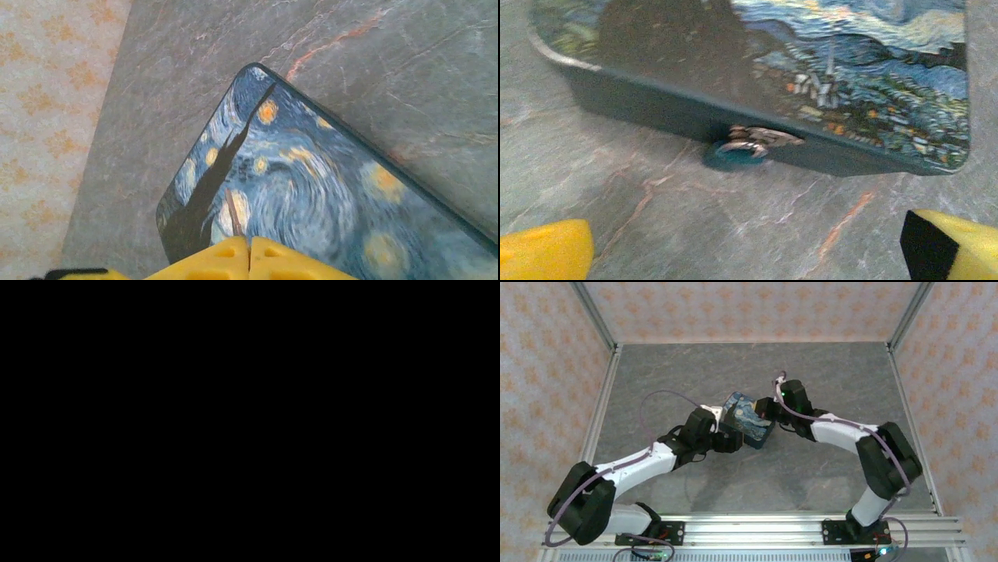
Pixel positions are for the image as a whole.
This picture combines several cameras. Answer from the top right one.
How far must I push the gripper forward so the fingertips line up with the likely padlock seen at x=754, y=142?
(1) 1 cm (2) 3 cm (3) 5 cm (4) 2 cm
(3)
Along the viewing direction, how far away is the tin seen at x=637, y=98?
(1) 24 cm (2) 48 cm (3) 12 cm (4) 97 cm
(3)
Is the tin seen at x=637, y=98 on the left or right of the gripper as seen in the photo?
(1) left (2) right
(1)
Need the vertical delta between the gripper's pointing axis and the tin seen at x=637, y=98 in end-effector coordinates.
(1) up 2 cm (2) down 2 cm
(1)
